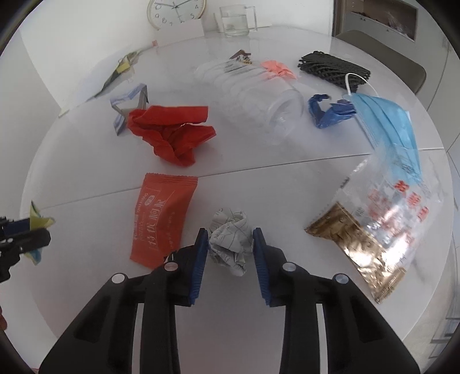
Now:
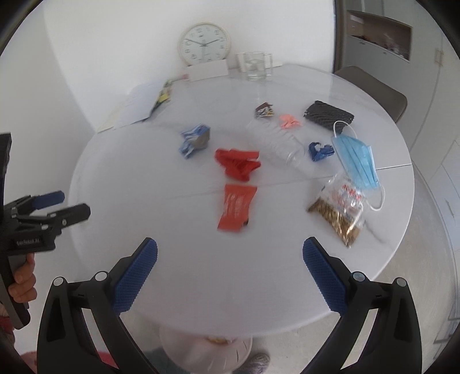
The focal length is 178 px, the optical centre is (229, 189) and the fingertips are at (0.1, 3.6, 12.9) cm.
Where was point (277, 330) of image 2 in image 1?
out of view
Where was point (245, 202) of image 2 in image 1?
[171, 210]
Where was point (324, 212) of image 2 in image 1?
[346, 239]
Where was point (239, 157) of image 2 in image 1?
[169, 121]
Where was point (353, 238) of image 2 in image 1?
[391, 288]
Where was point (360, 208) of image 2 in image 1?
[420, 234]
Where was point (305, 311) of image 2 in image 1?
out of view
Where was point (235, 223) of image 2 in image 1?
[151, 257]
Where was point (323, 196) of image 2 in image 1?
[345, 200]
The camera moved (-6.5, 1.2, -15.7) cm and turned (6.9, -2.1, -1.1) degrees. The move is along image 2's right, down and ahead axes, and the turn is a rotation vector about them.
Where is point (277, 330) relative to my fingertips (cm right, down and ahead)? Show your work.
Match in image 1: out of view, so can't triangulate
Depth by eye ≈ 17.7 cm
Right of the camera ≈ 6.4 cm
Down from the camera ≈ 19.0 cm
Offset = (right, down, depth) − fingertips = (6.4, 19.0, 17.7) − (0.1, 3.6, 12.9) = (6.3, 15.4, 4.8) cm
If I closed now, would that point be between the fingertips? no
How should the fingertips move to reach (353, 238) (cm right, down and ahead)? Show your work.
Match in image 1: (391, 288)
Lens distortion: too large to triangulate
Depth by eye ≈ 22.0 cm
Right of the camera ≈ 19.3 cm
Down from the camera ≈ 7.7 cm
Offset = (right, down, depth) − fingertips = (19.3, 7.7, 22.0) − (0.1, 3.6, 12.9) = (19.2, 4.1, 9.1) cm
If I closed now, would that point be between the fingertips? no
